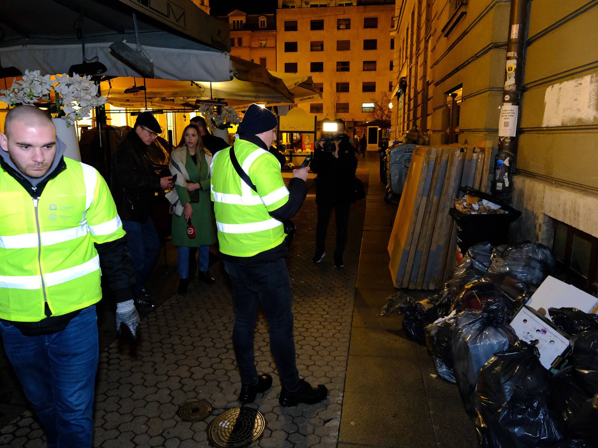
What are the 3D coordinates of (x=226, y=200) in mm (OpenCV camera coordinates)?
(-463, -150, 2886)

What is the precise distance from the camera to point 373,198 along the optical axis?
13.6m

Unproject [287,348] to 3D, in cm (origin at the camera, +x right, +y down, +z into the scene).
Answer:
(-8, 84, 306)

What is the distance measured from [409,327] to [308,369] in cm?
105

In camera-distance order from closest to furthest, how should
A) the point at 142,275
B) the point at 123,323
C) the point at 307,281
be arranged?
the point at 123,323 < the point at 142,275 < the point at 307,281

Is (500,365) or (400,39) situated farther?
(400,39)

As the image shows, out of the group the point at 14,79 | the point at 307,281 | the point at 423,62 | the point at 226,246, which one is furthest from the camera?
the point at 423,62

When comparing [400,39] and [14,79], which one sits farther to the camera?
[400,39]

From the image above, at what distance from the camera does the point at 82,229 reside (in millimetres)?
2267

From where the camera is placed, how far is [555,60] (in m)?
4.20

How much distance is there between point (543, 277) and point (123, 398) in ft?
11.1

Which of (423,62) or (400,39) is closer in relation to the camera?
(423,62)

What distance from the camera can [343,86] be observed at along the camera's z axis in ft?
184

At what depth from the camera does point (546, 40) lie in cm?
442

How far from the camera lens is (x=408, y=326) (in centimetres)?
414

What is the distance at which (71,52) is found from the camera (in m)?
5.19

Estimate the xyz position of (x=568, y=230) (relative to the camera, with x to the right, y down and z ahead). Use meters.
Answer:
(2.33, 0.06, 3.97)

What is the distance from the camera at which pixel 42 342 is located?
224 centimetres

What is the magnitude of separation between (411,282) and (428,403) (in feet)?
7.38

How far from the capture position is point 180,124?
23.4 m

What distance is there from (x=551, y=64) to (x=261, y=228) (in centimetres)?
334

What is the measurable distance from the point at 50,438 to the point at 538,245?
148 inches

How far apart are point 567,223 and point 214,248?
219 inches
